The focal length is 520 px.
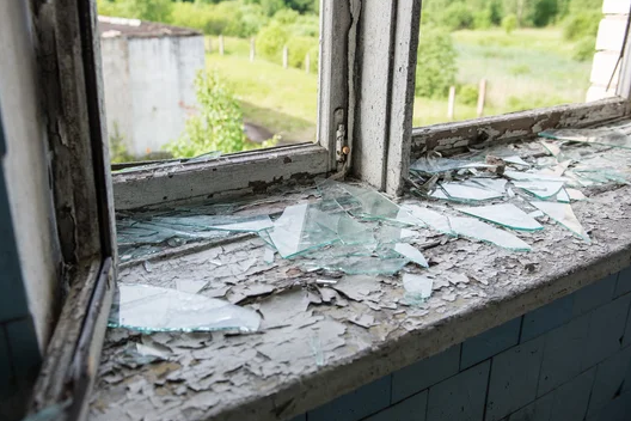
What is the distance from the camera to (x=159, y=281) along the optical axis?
856mm

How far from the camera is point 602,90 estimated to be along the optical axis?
2.02 m

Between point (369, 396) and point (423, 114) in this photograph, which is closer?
point (369, 396)

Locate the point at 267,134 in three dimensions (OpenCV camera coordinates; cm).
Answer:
(-41, -65, 441)

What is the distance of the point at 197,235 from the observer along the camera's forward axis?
1011 millimetres

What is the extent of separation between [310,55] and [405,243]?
124cm

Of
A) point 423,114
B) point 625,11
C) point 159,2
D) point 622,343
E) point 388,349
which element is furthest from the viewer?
point 423,114

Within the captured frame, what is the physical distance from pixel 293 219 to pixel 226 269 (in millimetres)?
227

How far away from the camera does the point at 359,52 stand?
1218 mm

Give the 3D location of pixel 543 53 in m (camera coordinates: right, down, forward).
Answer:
(2.94, -2.03, 6.79)

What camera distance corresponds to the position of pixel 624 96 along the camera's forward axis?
6.33 ft

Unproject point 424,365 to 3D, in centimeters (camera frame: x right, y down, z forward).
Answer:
(18, 26, 88)

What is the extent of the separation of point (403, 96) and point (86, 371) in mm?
846

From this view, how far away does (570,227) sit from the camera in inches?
43.3

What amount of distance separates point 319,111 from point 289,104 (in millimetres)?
1901

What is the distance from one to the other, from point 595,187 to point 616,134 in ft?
1.72

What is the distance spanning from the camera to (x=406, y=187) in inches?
49.5

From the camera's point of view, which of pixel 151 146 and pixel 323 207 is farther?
pixel 151 146

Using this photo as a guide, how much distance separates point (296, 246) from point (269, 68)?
98.9 inches

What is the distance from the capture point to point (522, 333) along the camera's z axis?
1013 millimetres

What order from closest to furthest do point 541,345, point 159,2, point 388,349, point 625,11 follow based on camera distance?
1. point 388,349
2. point 541,345
3. point 625,11
4. point 159,2

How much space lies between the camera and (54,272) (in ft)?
2.26

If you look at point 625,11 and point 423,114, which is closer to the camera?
point 625,11
